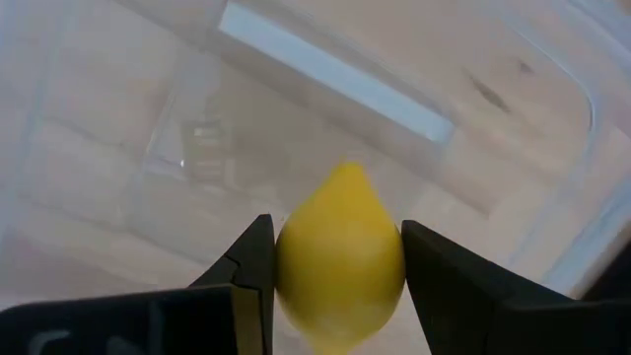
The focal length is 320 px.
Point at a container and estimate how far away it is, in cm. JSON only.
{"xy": [189, 106], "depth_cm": 13.7}
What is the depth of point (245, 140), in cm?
14.4
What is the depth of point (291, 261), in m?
0.096
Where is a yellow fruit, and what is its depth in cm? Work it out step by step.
Location: (340, 267)
Edge pixels: (302, 204), (376, 330)
Size in the image = √((376 - 302)² + (330 - 204)²) = 146 px
Actual size ≈ 4.6 cm
Distance = focal length × actual size / size in the image = 320 × 4.6 / 146 = 10.1 cm
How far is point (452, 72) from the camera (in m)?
0.147
